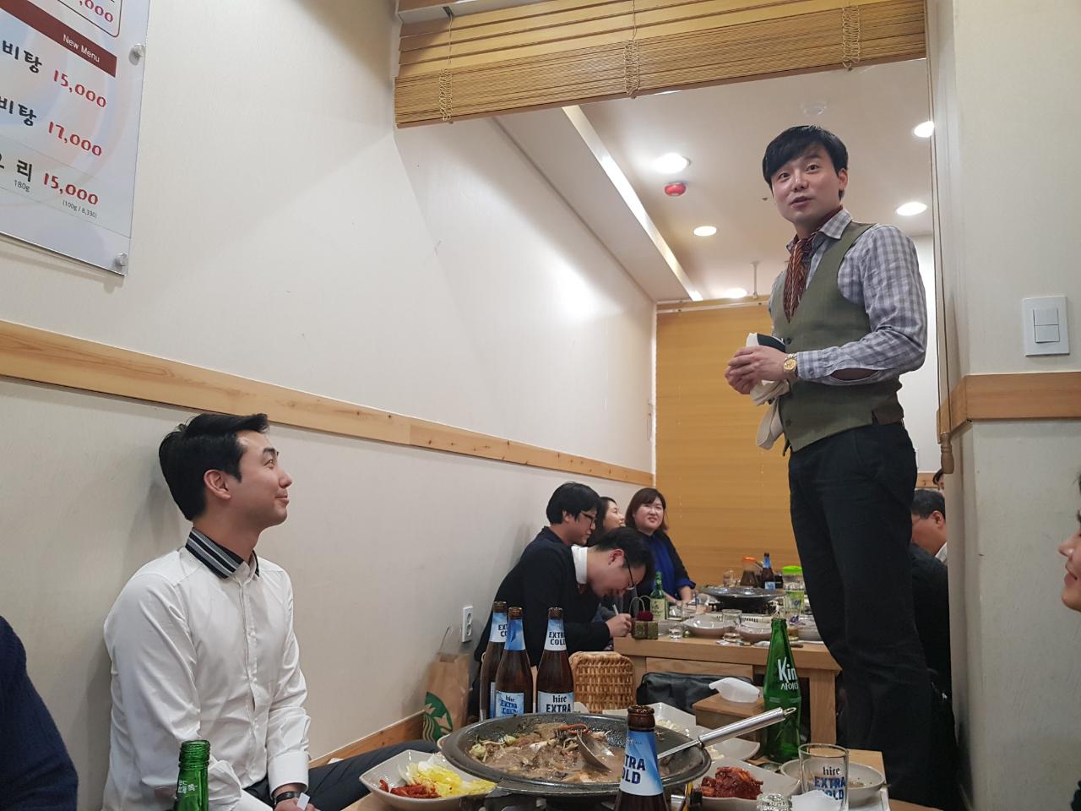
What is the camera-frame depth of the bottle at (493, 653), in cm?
155.9
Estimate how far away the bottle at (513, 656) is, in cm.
147.9
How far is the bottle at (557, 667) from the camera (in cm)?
149.1
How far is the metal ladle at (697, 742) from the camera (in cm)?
116.3
